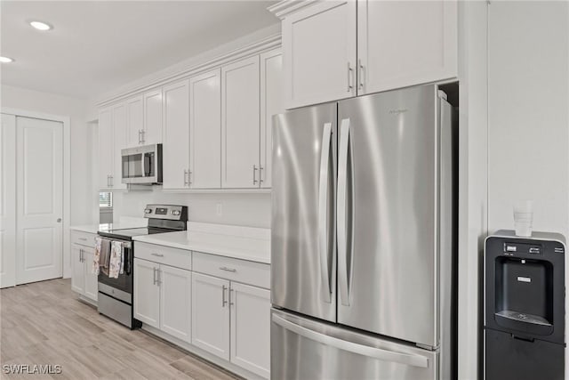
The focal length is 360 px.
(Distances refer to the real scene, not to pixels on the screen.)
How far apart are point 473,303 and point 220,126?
2.27 metres

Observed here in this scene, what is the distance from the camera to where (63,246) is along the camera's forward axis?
5223 millimetres

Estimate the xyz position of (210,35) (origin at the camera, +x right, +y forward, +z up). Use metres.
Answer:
(-0.64, 3.10, 1.33)

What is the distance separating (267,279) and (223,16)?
6.52ft

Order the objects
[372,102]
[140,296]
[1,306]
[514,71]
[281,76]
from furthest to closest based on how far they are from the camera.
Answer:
[1,306] → [140,296] → [281,76] → [514,71] → [372,102]

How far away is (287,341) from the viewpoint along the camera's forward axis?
193 centimetres

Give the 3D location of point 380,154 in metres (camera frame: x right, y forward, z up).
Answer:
(0.43, 1.58, 0.16)

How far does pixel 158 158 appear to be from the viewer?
367 centimetres

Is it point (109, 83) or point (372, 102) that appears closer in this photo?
point (372, 102)

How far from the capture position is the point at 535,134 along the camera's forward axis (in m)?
1.91

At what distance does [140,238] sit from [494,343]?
2781 mm

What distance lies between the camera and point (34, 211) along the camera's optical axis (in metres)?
4.93

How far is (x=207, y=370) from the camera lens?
263 centimetres

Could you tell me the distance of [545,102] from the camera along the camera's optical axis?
1881 millimetres

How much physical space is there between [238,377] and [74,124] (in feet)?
15.1

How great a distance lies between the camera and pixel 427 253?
4.82ft

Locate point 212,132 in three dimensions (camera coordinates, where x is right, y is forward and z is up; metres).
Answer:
(-0.64, 3.16, 0.51)

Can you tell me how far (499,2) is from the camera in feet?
6.59

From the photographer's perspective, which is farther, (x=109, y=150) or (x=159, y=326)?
(x=109, y=150)

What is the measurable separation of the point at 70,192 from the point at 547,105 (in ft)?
18.6

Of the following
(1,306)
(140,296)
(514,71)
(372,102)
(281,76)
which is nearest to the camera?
(372,102)

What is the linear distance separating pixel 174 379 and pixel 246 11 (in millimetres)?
2693

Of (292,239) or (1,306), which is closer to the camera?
(292,239)
